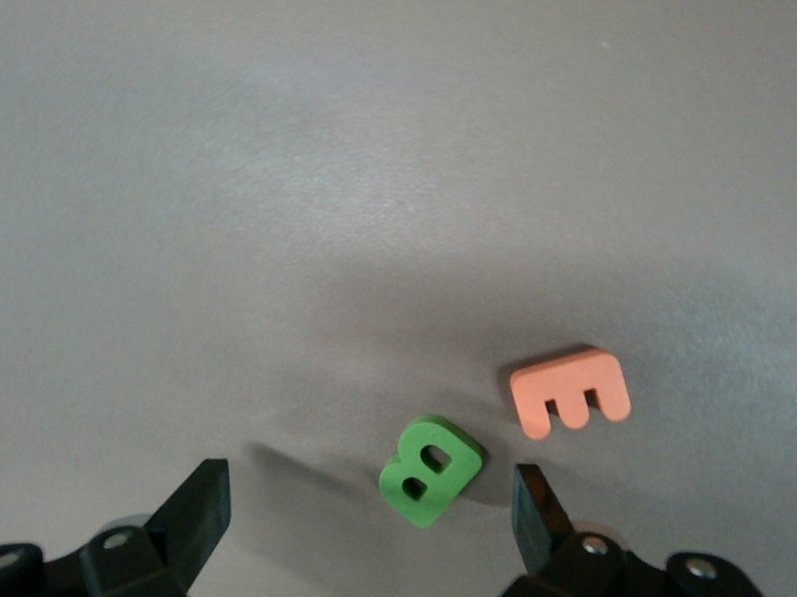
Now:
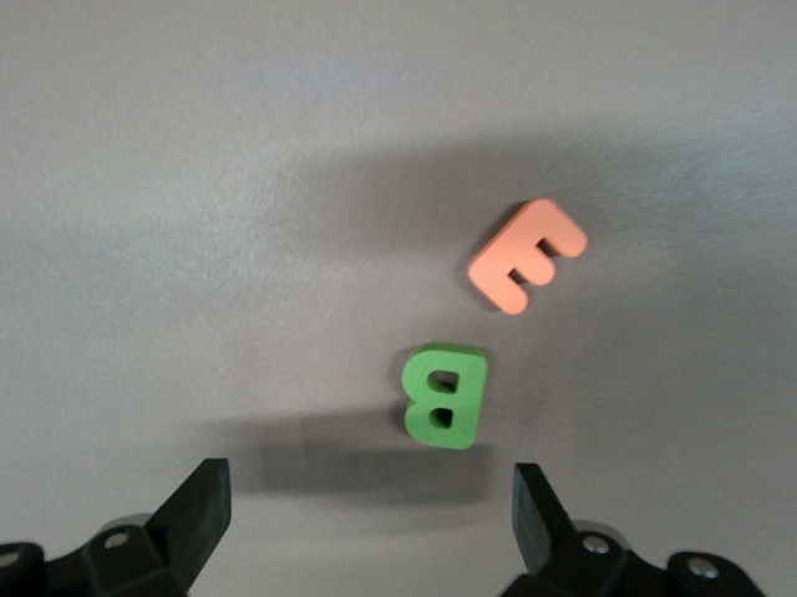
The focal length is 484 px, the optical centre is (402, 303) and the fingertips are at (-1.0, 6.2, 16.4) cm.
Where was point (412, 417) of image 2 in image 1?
[389, 474]
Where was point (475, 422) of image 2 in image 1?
[443, 508]
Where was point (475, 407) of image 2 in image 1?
[450, 496]
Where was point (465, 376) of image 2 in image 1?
[456, 464]
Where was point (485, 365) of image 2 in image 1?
[479, 464]
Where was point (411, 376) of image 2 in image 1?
[409, 438]
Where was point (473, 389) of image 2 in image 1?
[457, 480]
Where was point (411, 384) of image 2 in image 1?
[405, 446]
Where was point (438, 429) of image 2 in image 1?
[406, 497]
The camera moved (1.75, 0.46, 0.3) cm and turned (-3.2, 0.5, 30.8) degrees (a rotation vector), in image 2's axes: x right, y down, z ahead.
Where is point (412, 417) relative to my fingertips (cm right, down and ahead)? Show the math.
Same point in image 1: (389, 474)
Lens distortion: small
With the camera's turn undone = (389, 474) rotated by (3.2, -0.5, -30.8) degrees = (466, 429)
Disparity in x = 466 - 412 = 54 px
Pixels from centre = 466 - 402 = 64 px
Depth = (focal length * move right - pixels from centre * move ahead) / disparity = (484 * 1.75 - 64 * 0.3) / 54 = (847 - 19.2) / 54 = 827.8 / 54 = 15.3 cm
Right of the camera = (x - centre x) * depth / focal length = (412 - 402) * 15.3 / 484 = 0.3 cm
Down from the camera = (y - centre y) * depth / focal length = (417 - 303) * 15.3 / 484 = 3.6 cm
Offset = (right, down, depth) - fingertips = (0.3, 3.6, 15.3) - (-1.0, 6.2, 16.4) = (1.3, -2.6, -1.1) cm
Between the fingers? no
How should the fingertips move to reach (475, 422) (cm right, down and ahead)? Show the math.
Same point in image 1: (443, 508)
Lens distortion: small
With the camera's turn undone = (443, 508) rotated by (3.2, -0.5, -30.8) degrees = (528, 430)
Disparity in x = 528 - 475 = 53 px
Pixels from centre = 528 - 402 = 126 px
Depth = (focal length * move right - pixels from centre * move ahead) / disparity = (484 * 1.75 - 126 * 0.3) / 53 = (847 - 37.8) / 53 = 809.2 / 53 = 15.3 cm
Right of the camera = (x - centre x) * depth / focal length = (475 - 402) * 15.3 / 484 = 2.3 cm
Down from the camera = (y - centre y) * depth / focal length = (422 - 303) * 15.3 / 484 = 3.8 cm
Offset = (right, down, depth) - fingertips = (2.3, 3.8, 15.3) - (-1.0, 6.2, 16.4) = (3.3, -2.4, -1.1) cm
Between the fingers? no
